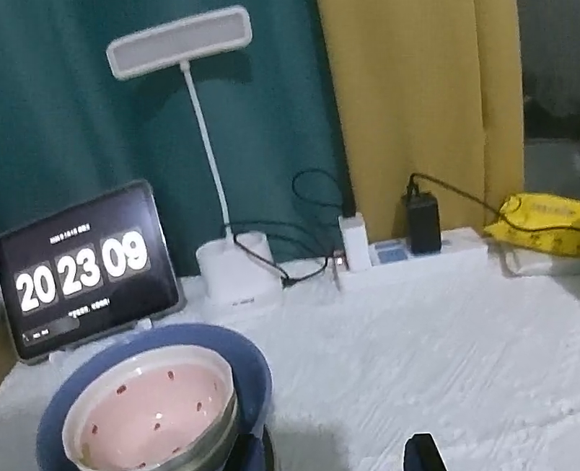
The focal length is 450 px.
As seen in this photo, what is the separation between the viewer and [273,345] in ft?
1.507

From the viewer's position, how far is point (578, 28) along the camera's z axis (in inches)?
26.89

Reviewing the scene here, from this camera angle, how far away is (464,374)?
351 mm

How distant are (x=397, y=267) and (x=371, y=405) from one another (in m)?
0.207

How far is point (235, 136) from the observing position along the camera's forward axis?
53.9cm

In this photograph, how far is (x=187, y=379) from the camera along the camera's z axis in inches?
11.91

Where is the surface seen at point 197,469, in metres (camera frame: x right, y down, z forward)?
(-0.052, 0.122, 0.210)

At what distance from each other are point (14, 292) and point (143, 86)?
1.036ft

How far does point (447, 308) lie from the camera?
1.475 ft

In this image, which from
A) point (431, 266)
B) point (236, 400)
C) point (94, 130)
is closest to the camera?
point (236, 400)

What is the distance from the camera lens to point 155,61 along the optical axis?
1.462 ft

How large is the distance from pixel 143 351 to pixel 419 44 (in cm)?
41.3

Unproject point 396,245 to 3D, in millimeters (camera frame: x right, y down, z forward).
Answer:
(134, 11, 554)

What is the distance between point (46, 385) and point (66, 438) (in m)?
0.293

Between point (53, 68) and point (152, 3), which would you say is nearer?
point (152, 3)

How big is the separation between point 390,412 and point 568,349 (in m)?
0.181

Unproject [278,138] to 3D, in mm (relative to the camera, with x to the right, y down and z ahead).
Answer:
(-16, -123, 556)

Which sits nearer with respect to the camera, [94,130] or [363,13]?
[363,13]

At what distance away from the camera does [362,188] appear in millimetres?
549

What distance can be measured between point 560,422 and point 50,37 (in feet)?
2.371

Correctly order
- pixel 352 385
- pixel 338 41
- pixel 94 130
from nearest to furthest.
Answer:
pixel 352 385, pixel 338 41, pixel 94 130

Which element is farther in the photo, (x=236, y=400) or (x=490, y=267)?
(x=490, y=267)

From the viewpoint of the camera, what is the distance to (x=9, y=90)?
513mm
